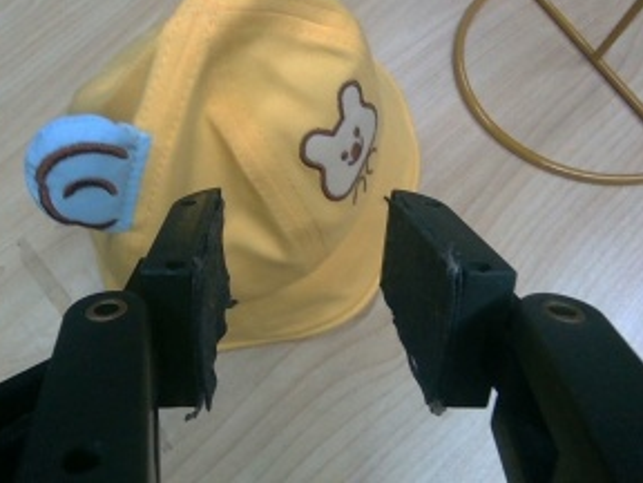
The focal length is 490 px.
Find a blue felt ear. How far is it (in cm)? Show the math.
Position in the image: (90, 171)
Edge pixels: (25, 155), (140, 183)
Size in pixels = √((140 - 25)² + (183 - 155)²) = 118 px
Actual size ≈ 3.7 cm
Depth = focal length × actual size / size in pixels = 490 × 3.7 / 118 = 15.4 cm
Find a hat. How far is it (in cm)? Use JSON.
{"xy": [257, 171], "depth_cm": 18.7}
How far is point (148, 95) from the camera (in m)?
0.162
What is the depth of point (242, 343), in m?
0.249
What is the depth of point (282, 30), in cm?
18.4
